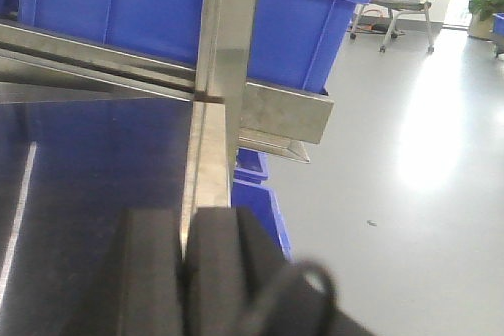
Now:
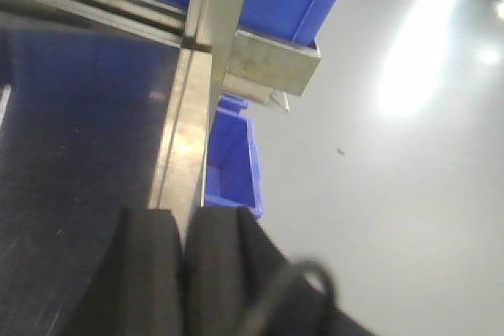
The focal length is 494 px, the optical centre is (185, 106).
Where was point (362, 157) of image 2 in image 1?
[395, 224]
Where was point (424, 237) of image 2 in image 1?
[476, 303]
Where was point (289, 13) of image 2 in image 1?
[296, 62]
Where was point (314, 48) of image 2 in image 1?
[325, 94]
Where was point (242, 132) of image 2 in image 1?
[266, 202]
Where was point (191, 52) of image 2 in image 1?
[204, 104]
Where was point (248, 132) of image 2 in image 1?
[272, 202]
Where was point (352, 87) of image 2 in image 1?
[372, 155]
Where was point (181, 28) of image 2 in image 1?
[192, 85]
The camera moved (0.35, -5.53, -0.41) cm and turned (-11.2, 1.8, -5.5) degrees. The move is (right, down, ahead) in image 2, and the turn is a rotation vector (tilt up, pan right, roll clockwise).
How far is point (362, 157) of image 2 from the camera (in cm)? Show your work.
Same point in image 1: (395, 224)
Lens distortion: small
Corrected for the turn = (395, 224) rotated by (11.2, -1.8, 5.5) degrees = (364, 142)
Disparity in y = 142 - 157 = -15 px
Pixels from centre = 142 - 106 = 36 px
Depth = (focal length * move down - pixels from centre * move ahead) / disparity = (494 * (-5.53) - 36 * (-0.41)) / (-15) = (-2731.82 - (-14.76)) / (-15) = -2717.06 / (-15) = 181.1 cm
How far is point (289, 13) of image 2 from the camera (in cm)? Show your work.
Same point in image 1: (296, 62)
Lens distortion: small
Corrected for the turn = (296, 62) rotated by (11.2, -1.8, 5.5) degrees = (292, -27)
Disparity in y = -27 - 13 = -40 px
Pixels from centre = -27 - 106 = -133 px
Depth = (focal length * move down - pixels from centre * move ahead) / disparity = (494 * (-5.53) - (-133) * (-0.41)) / (-40) = (-2731.82 - 54.53) / (-40) = -2786.35 / (-40) = 69.7 cm
